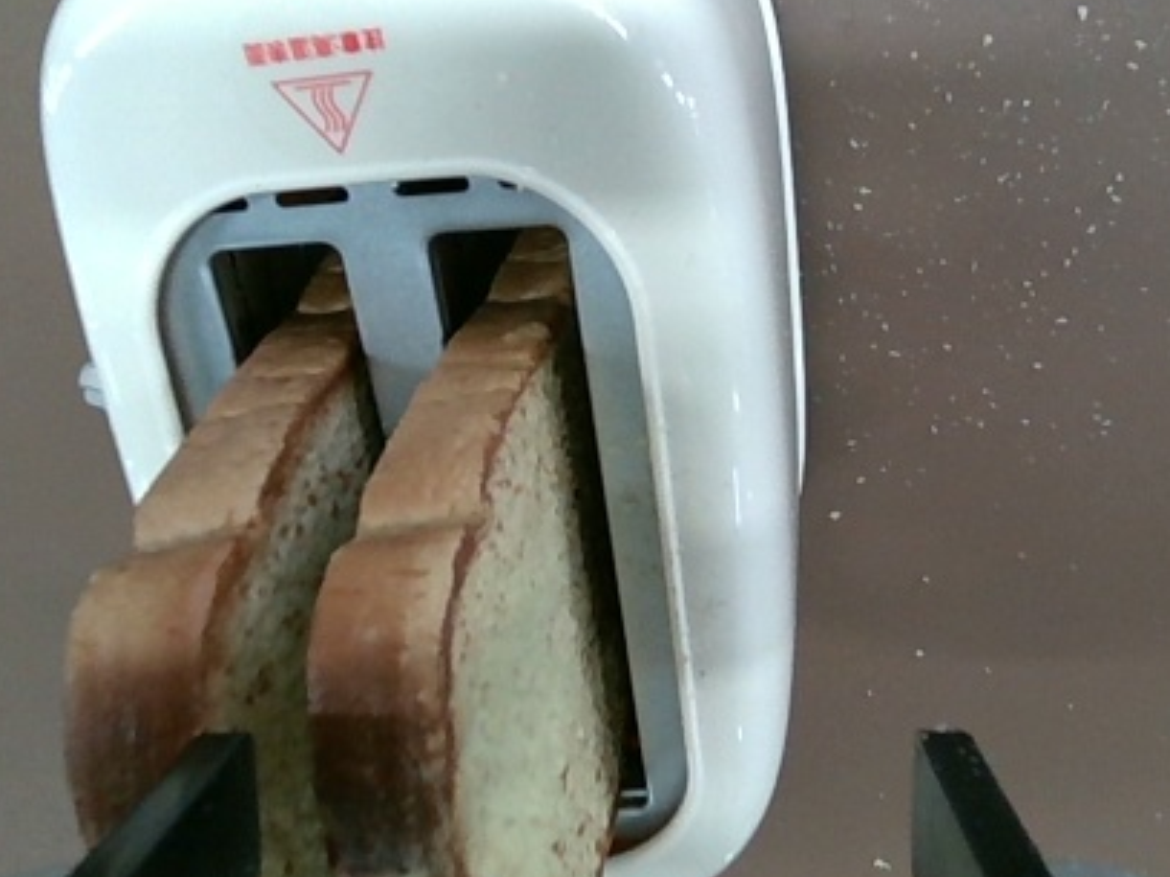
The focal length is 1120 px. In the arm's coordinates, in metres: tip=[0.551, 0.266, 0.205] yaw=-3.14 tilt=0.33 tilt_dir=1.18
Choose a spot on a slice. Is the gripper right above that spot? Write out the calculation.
Slice: at (185, 636)
Going straight down, the gripper lands at: (637, 562)
Gap right in the picture: about -0.054 m
Gap up in the picture: about 0.023 m, after correcting for the viewing angle (in raw pixels, the point is below the landing spot)
Picture right, in the arm's axes = (cos(yaw), sin(yaw)) = (cos(-3.14), sin(-3.14)) = (-1.000, -0.002)
Picture up, in the arm's axes = (-sin(yaw), cos(yaw)) = (0.002, -1.000)
Move = gap right * picture right + gap up * picture up = -0.054 * (-1.000, -0.002) + 0.023 * (0.002, -1.000) = (0.054, -0.023) m
Goal = tip + move = (0.551, 0.266) + (0.054, -0.023) = (0.605, 0.243) m
Length of the move = sqrt(0.054^2 + (-0.023)^2) = 0.059 m
Lined up (within 0.02 m)? 0.059 >= 0.02, so no
